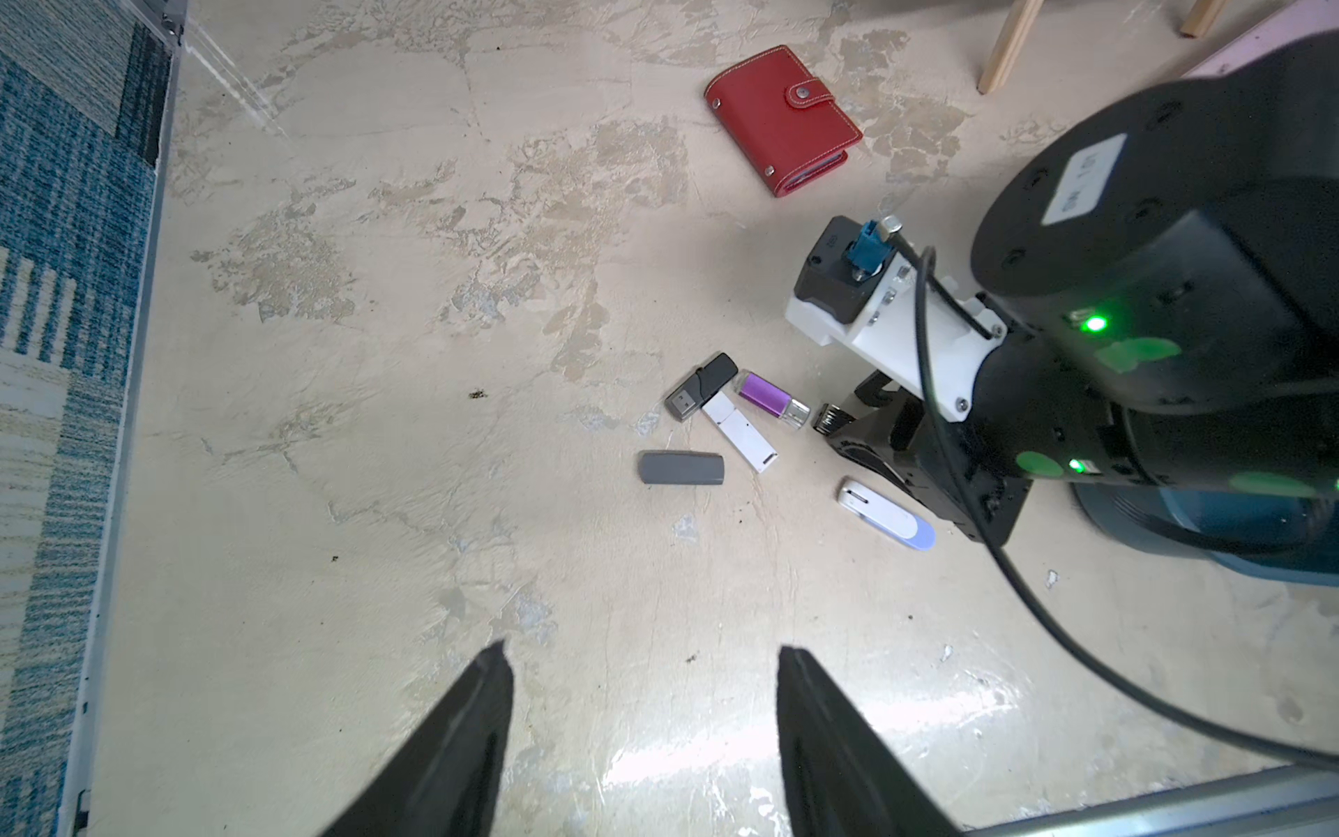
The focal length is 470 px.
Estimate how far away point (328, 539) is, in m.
0.30
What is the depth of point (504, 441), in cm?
31.9
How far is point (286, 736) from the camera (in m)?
0.28
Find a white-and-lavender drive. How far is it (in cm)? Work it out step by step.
Pixel: (886, 513)
Edge pixels: (839, 488), (934, 544)
Span in pixels = √((934 - 839)² + (544 - 488)²) = 110 px
Actual span ≈ 6.6 cm
Distance = focal length × actual span / span in pixels = 470 × 6.6 / 110 = 28.2 cm
